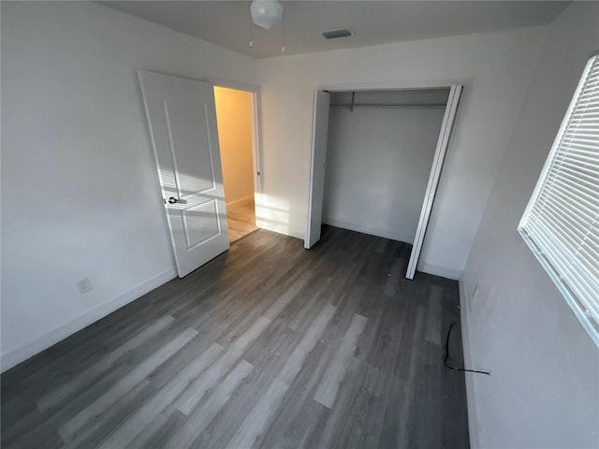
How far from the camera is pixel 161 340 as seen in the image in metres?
1.94

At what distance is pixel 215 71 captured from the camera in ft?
8.66

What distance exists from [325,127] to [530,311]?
266cm

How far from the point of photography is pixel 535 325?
3.48 feet

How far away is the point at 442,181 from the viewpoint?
2555 mm

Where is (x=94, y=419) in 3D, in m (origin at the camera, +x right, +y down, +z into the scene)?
(-1.21, 1.15, 1.42)

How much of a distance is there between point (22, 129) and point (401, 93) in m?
3.67

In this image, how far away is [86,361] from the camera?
5.74 feet

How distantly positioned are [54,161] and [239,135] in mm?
3267

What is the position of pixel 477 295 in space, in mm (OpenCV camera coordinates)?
(1474, 584, 1982)

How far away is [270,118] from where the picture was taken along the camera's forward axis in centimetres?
333

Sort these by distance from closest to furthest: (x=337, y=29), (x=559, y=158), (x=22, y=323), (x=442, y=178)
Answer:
1. (x=559, y=158)
2. (x=22, y=323)
3. (x=337, y=29)
4. (x=442, y=178)

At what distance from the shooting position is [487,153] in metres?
2.31

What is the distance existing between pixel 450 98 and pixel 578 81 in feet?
3.29

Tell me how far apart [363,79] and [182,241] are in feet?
8.71

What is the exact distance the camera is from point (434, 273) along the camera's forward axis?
2922mm

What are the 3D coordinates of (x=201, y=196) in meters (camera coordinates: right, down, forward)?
(-1.11, -0.31, 2.72)

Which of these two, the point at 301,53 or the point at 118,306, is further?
the point at 301,53

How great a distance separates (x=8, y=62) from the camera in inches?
54.7

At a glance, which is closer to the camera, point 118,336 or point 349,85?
point 118,336

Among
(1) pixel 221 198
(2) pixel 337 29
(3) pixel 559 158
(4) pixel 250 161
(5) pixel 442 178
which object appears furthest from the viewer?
(4) pixel 250 161

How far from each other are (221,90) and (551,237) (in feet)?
15.1

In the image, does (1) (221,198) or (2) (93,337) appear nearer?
(2) (93,337)
